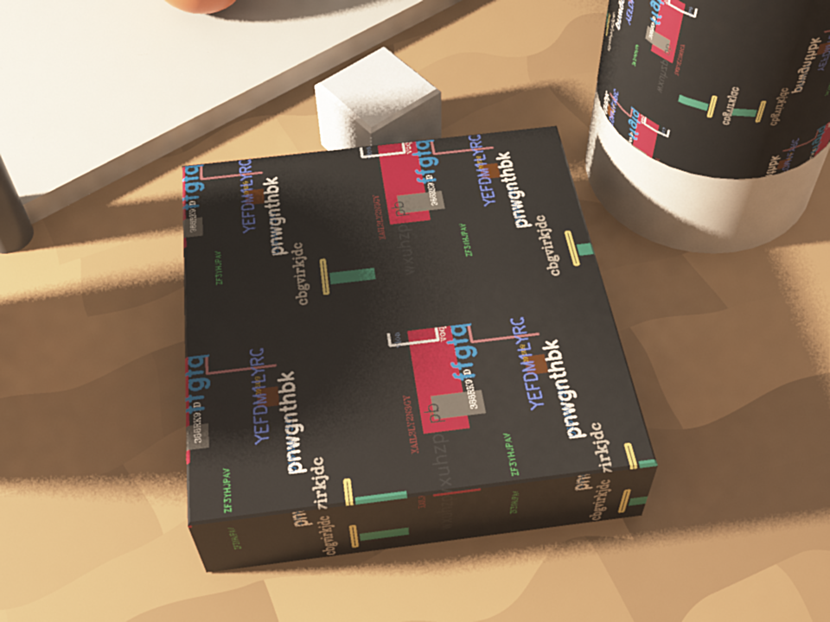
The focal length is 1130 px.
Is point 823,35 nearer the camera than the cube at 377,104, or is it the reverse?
point 823,35
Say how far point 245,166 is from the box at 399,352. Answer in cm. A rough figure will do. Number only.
10
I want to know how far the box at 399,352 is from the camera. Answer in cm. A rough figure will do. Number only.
35
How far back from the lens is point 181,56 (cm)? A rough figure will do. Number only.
47
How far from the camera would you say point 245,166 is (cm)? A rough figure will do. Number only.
40
